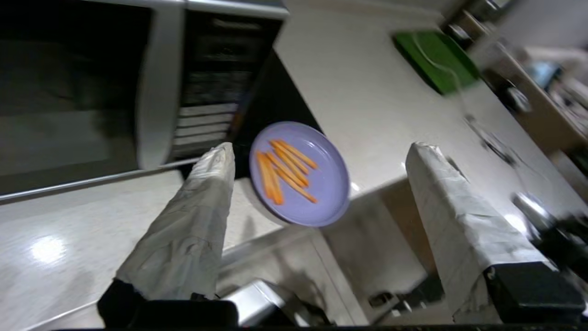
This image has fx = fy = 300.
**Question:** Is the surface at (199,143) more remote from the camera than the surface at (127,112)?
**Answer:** yes

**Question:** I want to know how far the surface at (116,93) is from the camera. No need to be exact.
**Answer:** Estimated at 274 millimetres.

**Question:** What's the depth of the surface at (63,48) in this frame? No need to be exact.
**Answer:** It's roughly 222 millimetres from the lens.

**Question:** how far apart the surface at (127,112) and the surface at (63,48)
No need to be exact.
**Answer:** About 84 millimetres apart.

